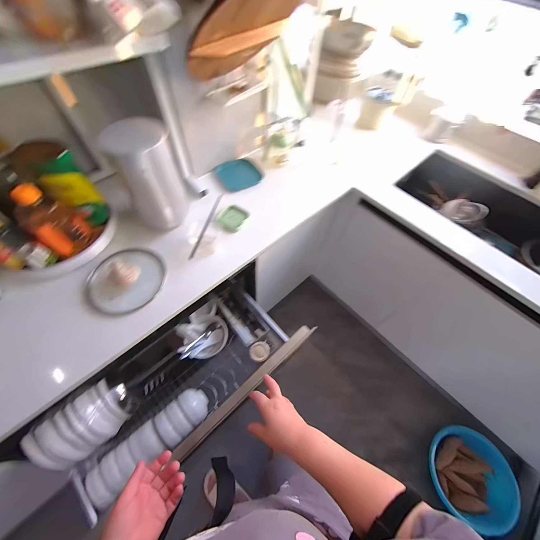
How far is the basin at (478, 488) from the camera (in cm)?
102.1
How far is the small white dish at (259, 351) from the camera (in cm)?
82.2
